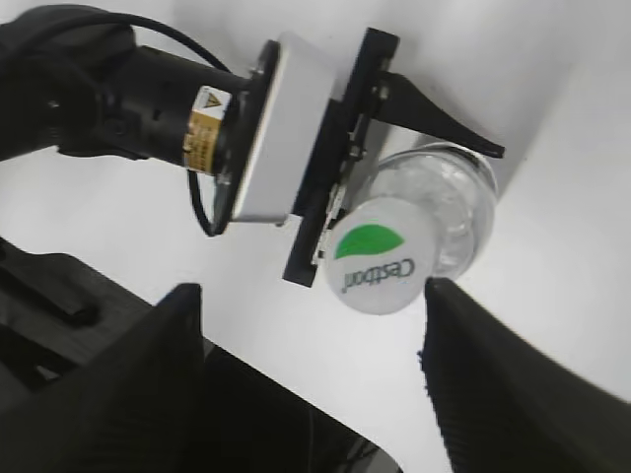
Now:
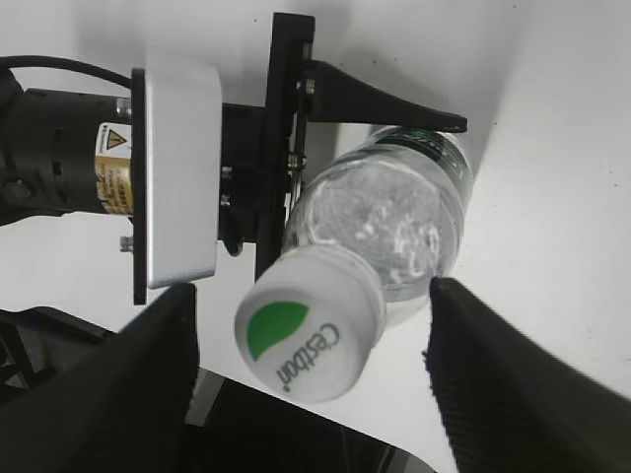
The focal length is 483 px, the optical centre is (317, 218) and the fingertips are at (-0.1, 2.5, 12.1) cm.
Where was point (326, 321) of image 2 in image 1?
[409, 256]
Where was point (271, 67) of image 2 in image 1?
[356, 70]
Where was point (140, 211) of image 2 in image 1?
[245, 153]
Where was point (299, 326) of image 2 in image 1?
[386, 251]
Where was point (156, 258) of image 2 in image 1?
[248, 195]
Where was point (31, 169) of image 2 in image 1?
[134, 111]
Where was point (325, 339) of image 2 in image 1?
[400, 269]
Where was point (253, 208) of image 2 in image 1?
[317, 180]
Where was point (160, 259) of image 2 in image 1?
[250, 197]
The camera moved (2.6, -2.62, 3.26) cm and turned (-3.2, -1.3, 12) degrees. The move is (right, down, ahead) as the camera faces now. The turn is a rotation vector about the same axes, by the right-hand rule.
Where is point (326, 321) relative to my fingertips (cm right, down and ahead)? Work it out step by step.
Match in image 1: (409, 256)
Lens distortion: small
With the camera's turn undone = (409, 256) rotated by (3.2, 1.3, -12) degrees = (423, 208)
Parallax in y = 208 - 321 = -113 px
Pixels from centre = 208 - 218 = -10 px
Depth = (focal length × move down - pixels from centre × move ahead) / parallax = (483 × (-2.62) - (-10) × 3.26) / (-113) = (-1265.46 - (-32.6)) / (-113) = -1232.86 / (-113) = 10.9 cm
Right of the camera = (x - centre x) × depth / focal length = (326 - 317) × 10.9 / 483 = 0.2 cm
Down from the camera = (y - centre y) × depth / focal length = (321 - 218) × 10.9 / 483 = 2.3 cm
Offset = (right, down, depth) - fingertips = (0.2, 2.3, 10.9) - (-0.1, 2.5, 12.1) = (0.3, -0.2, -1.2) cm
Between the fingers? yes
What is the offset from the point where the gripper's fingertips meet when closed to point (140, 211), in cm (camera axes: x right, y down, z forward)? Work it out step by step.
Match in image 1: (245, 153)
Lens distortion: small
With the camera's turn undone = (245, 153) rotated by (3.2, 1.3, -12) degrees = (241, 141)
Parallax in x = 241 - 140 = 101 px
Pixels from centre = 241 - 317 = -76 px
Depth = (focal length × move right - pixels from centre × move ahead) / parallax = (483 × 2.6 - (-76) × 3.26) / 101 = (1255.8 - (-247.76)) / 101 = 1503.56 / 101 = 14.9 cm
Right of the camera = (x - centre x) × depth / focal length = (140 - 317) × 14.9 / 483 = -5.5 cm
Down from the camera = (y - centre y) × depth / focal length = (211 - 218) × 14.9 / 483 = -0.2 cm
Offset = (right, down, depth) - fingertips = (-5.5, -0.2, 14.9) - (-0.1, 2.5, 12.1) = (-5.4, -2.7, 2.8) cm
Between the fingers? no
